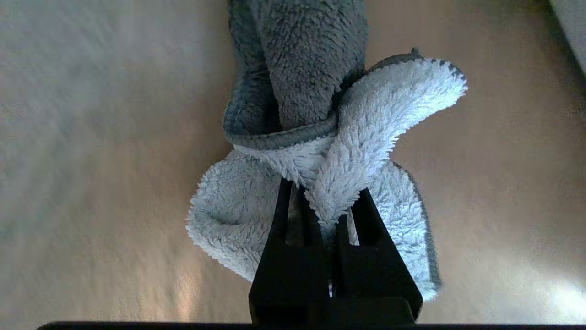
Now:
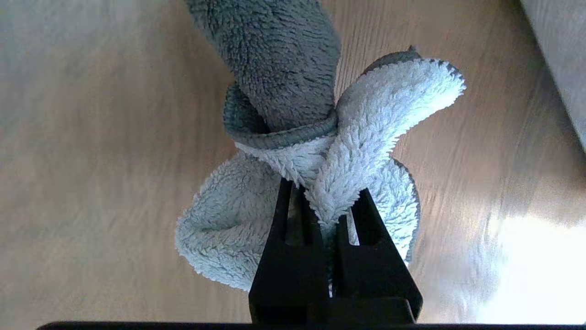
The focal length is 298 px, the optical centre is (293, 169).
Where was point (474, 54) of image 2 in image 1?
[556, 185]
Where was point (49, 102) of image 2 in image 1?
[146, 286]
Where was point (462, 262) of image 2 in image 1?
out of view
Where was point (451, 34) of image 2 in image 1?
[533, 168]
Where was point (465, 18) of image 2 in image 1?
[547, 152]
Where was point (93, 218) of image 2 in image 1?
out of view
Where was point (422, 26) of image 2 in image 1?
[503, 165]
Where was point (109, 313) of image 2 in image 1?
out of view
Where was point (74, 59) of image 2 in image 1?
[175, 245]
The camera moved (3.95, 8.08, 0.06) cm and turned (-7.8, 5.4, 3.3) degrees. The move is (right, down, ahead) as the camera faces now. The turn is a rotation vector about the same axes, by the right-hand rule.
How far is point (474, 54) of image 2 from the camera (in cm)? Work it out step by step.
In image 1: (556, 185)
Lens distortion: small
With the camera's turn undone = (556, 185) rotated by (7.8, -5.4, -3.3) degrees = (510, 131)
Parallax in y = 131 - 54 = 77 px
Pixels from centre = 131 - 169 = -38 px
Depth = (focal length * move down - pixels from centre * move ahead) / parallax = (298 * 8.08 - (-38) * 0.06) / 77 = (2407.84 - (-2.28)) / 77 = 2410.12 / 77 = 31.3 cm
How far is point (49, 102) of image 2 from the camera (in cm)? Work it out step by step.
In image 1: (146, 286)
Lens distortion: small
With the camera's turn undone = (146, 286) rotated by (7.8, -5.4, -3.3) degrees = (123, 255)
Parallax in y = 255 - 102 = 153 px
Pixels from centre = 255 - 169 = 86 px
Depth = (focal length * move down - pixels from centre * move ahead) / parallax = (298 * 8.08 - 86 * 0.06) / 153 = (2407.84 - 5.16) / 153 = 2402.68 / 153 = 15.7 cm
